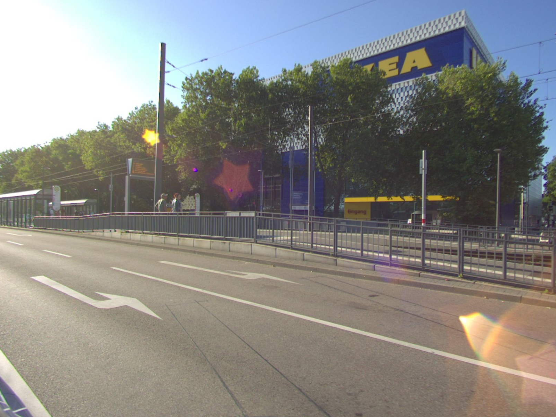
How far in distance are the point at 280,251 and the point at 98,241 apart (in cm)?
1142

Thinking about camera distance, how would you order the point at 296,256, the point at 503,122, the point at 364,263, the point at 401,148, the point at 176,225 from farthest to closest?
the point at 401,148 → the point at 503,122 → the point at 176,225 → the point at 296,256 → the point at 364,263

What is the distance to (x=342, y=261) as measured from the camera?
8.44 m

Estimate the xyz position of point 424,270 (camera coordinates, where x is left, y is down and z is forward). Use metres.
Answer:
(-3.11, 1.29, 7.52)

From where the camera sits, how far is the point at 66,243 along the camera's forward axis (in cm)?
1653

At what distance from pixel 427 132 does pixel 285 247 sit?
33.4m

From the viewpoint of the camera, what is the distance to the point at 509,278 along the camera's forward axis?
20.8ft

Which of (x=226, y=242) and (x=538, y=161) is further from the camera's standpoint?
(x=538, y=161)

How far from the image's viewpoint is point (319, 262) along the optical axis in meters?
8.82

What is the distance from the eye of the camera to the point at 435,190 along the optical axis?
36359mm

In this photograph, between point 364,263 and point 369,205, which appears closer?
point 364,263

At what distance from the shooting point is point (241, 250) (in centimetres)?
1077

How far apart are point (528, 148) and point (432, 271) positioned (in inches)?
1176

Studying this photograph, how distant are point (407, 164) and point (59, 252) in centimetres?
3518

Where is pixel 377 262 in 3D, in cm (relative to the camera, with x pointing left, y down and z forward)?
(-237, 125, 837)

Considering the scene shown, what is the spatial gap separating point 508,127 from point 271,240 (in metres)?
29.0

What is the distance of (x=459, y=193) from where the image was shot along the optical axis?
104ft

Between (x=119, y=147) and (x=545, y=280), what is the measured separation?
54.9 meters

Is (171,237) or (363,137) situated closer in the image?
(171,237)

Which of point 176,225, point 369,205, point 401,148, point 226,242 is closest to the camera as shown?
point 226,242

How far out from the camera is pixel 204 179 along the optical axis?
43.8 m

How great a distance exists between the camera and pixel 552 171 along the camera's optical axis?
4427 cm

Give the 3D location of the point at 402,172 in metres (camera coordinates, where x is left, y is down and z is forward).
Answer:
(-13.08, -3.65, 37.07)
